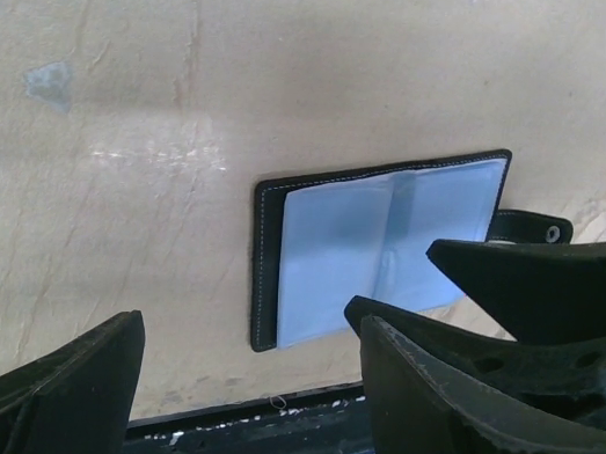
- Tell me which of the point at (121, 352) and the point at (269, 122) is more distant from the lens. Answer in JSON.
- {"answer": "point at (269, 122)"}
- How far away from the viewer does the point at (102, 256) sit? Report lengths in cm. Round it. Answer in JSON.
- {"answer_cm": 22}
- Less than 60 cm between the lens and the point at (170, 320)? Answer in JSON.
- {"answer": true}
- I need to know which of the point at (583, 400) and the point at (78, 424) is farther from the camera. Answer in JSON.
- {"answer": "point at (583, 400)"}
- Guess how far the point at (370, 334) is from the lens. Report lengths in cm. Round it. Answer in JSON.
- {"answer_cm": 13}
